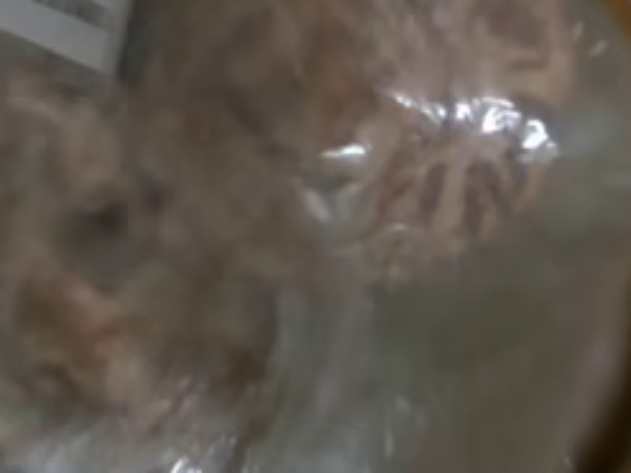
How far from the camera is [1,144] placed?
101mm

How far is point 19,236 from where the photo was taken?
0.335 feet

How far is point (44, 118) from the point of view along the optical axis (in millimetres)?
101

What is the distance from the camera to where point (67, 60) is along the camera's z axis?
0.100 m

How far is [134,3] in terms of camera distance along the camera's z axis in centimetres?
9.7

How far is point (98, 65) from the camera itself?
3.93 inches
